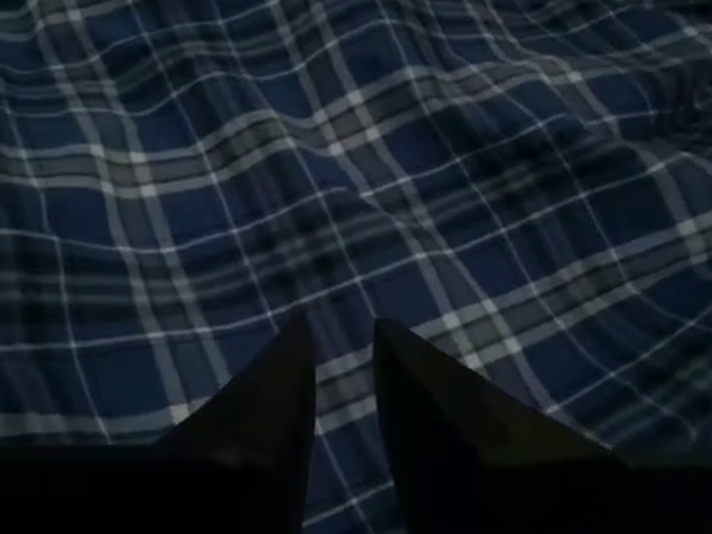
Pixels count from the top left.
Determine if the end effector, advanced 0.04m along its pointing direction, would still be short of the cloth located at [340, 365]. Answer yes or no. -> Yes.
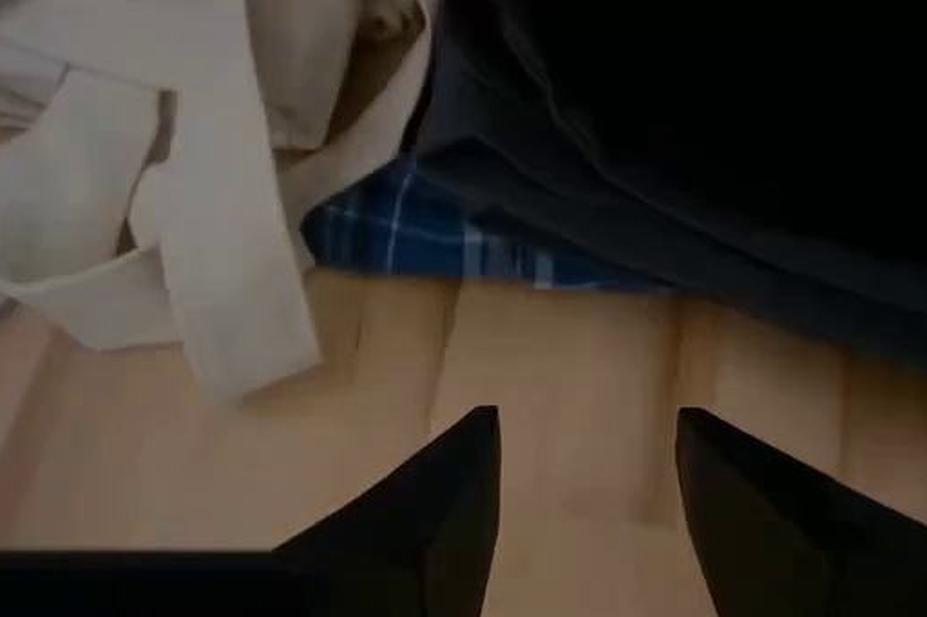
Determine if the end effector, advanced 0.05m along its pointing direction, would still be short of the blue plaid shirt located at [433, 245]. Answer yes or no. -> Yes.
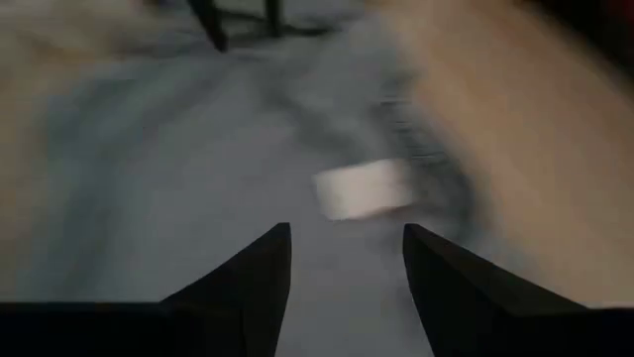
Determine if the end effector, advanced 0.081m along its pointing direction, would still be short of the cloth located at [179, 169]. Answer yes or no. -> Yes.
